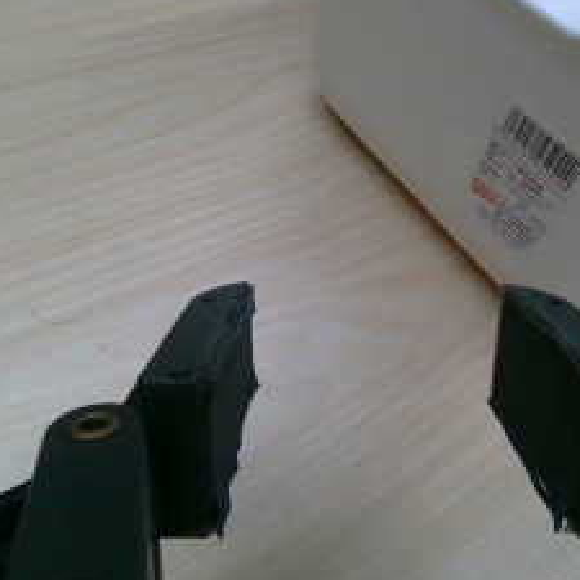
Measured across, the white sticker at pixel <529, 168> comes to 2.6 centimeters.
